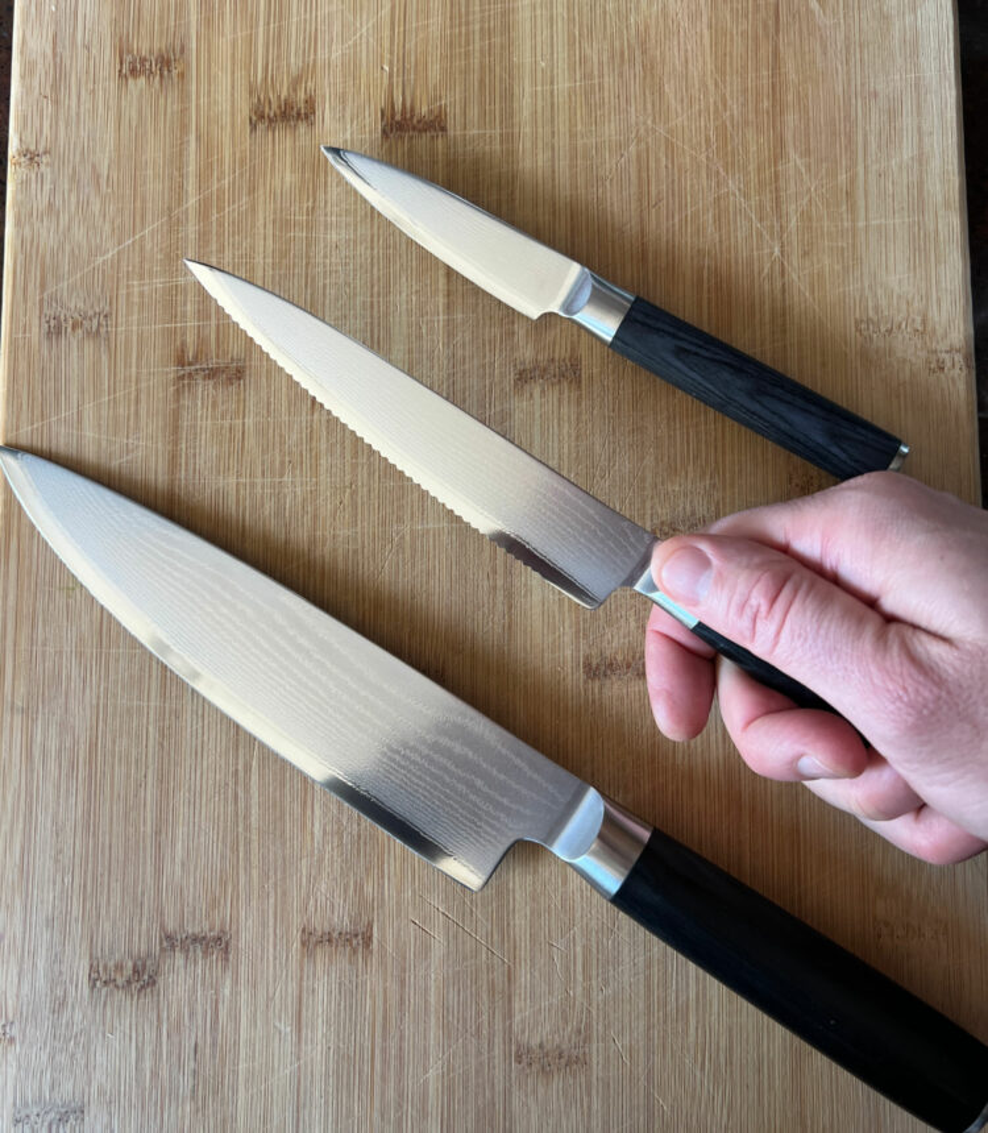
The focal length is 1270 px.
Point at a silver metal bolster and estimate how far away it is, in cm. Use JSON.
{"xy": [613, 850], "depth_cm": 37.9}
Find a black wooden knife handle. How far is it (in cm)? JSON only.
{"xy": [755, 393], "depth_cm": 39.9}
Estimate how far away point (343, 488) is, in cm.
42.2
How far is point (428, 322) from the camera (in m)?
0.429
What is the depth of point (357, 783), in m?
0.390
